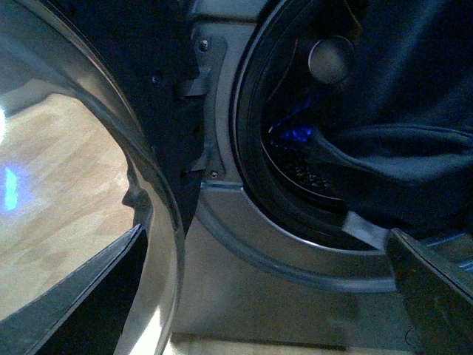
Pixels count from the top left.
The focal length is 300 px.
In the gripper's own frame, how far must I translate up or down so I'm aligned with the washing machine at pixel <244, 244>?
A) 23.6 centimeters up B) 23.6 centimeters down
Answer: B) 23.6 centimeters down
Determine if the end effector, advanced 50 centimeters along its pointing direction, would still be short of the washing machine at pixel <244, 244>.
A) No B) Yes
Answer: A) No
